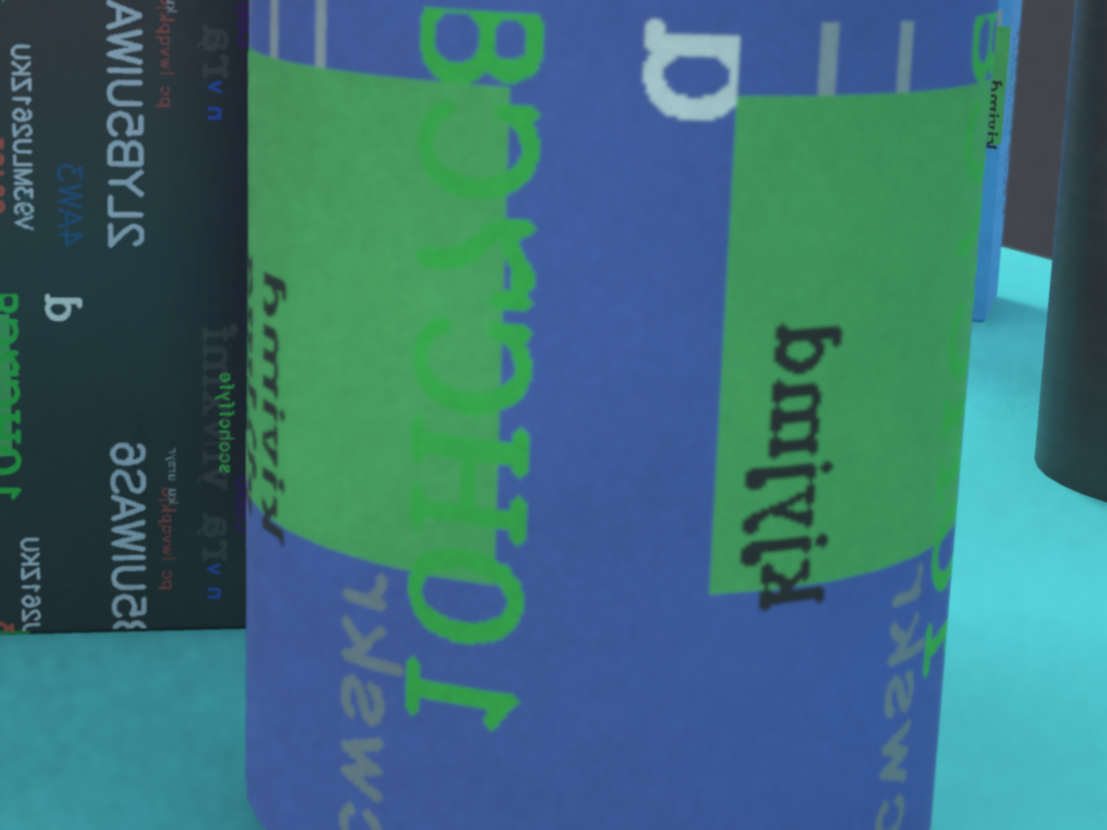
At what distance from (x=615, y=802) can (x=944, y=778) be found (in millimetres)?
70

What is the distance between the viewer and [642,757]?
0.210 m

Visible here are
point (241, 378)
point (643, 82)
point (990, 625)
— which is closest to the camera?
point (643, 82)

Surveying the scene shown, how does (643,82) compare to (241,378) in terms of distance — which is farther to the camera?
(241,378)

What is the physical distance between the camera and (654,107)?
0.642ft

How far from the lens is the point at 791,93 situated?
0.650ft

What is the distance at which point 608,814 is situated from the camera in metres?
0.211

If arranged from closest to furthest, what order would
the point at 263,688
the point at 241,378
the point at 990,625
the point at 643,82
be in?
the point at 643,82, the point at 263,688, the point at 241,378, the point at 990,625

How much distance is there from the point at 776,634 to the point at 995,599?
131 mm

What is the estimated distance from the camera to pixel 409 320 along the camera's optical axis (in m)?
0.206

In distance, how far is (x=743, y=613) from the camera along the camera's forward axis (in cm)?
20.9

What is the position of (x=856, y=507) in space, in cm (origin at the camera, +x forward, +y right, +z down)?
(21.2, 2.8, 0.9)

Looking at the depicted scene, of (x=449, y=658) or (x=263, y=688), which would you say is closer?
(x=449, y=658)

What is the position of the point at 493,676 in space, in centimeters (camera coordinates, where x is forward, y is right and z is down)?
(21.0, -0.5, 2.4)

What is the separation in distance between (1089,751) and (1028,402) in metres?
0.185

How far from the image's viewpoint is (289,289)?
0.709 feet

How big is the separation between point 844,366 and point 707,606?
0.081 ft

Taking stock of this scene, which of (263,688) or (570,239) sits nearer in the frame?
(570,239)

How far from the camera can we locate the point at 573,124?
0.196 meters

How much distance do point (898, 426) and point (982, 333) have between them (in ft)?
1.033

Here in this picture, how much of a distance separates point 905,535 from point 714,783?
0.030 m

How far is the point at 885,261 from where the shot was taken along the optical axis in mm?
208

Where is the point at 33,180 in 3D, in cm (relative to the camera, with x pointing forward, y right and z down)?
(29.0, -6.5, -2.9)
